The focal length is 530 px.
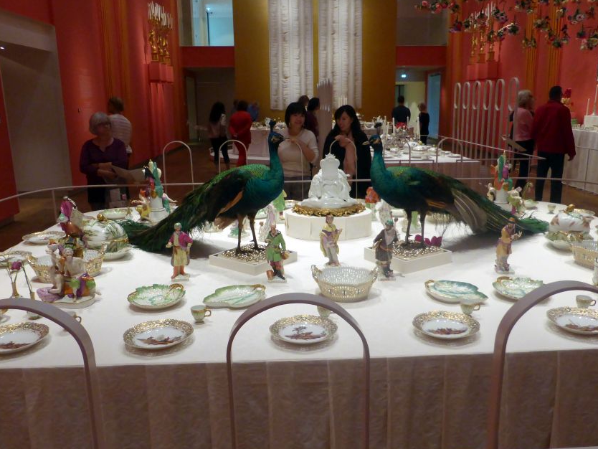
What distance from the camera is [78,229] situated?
2345 millimetres

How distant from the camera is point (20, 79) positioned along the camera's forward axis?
300 inches

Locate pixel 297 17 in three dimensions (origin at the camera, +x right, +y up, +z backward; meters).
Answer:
(-0.02, 4.15, -10.71)

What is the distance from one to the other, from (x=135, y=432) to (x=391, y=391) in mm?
829

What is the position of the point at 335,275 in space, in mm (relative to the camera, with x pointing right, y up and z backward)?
(160, -223, -2313)

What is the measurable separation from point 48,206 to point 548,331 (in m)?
6.66

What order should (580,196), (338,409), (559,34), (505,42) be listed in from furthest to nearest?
1. (505,42)
2. (559,34)
3. (580,196)
4. (338,409)

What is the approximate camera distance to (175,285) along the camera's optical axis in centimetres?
225

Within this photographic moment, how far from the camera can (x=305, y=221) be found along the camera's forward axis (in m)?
3.22

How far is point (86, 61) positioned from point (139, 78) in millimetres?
3070

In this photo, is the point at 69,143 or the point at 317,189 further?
the point at 69,143

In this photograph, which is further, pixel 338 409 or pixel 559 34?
pixel 559 34

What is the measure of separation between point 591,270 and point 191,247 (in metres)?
2.12

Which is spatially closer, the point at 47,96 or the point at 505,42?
the point at 47,96

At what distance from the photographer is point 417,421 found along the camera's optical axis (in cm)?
170

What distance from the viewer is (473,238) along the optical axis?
10.2 ft

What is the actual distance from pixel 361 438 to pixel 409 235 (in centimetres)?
167

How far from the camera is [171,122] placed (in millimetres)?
14809

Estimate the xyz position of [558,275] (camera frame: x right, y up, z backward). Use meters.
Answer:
(1.21, -0.24, -2.42)

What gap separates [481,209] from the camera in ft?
9.31

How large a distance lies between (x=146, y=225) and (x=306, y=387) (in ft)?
5.97

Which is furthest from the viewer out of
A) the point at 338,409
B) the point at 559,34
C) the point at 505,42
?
the point at 505,42

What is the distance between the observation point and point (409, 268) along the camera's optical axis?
2547 millimetres
